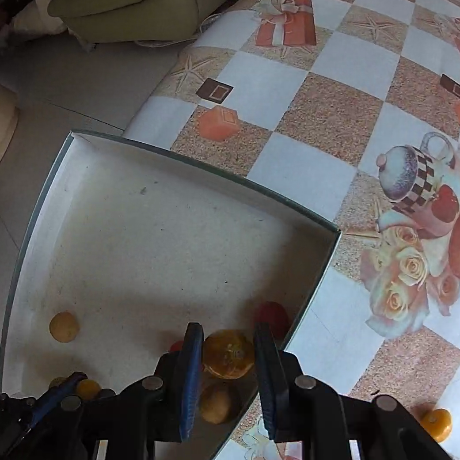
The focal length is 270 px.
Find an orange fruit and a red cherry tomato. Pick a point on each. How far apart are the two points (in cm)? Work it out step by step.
Orange fruit: at (227, 351), depth ≈ 11.9 cm
Red cherry tomato: at (271, 313), depth ≈ 14.5 cm
Offset in the image plane ≈ 2.7 cm
Depth offset = 14.5 − 11.9 = 2.6 cm
Straight-line distance = √(offset in the image plane² + depth offset²) = √(2.7² + 2.6²) = 3.7 cm
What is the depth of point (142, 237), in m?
0.18
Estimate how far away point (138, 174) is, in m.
0.19
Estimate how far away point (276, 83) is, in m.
0.17
